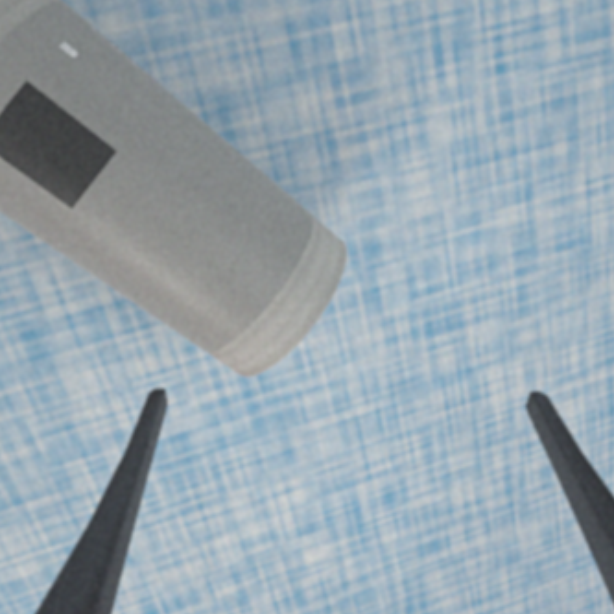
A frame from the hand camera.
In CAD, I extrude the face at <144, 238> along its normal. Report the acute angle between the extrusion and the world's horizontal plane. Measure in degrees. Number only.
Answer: 80
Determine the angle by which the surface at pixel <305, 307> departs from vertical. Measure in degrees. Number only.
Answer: 76
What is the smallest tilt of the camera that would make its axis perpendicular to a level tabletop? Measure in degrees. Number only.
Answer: 23
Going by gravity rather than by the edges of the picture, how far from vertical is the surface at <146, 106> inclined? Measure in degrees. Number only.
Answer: 39
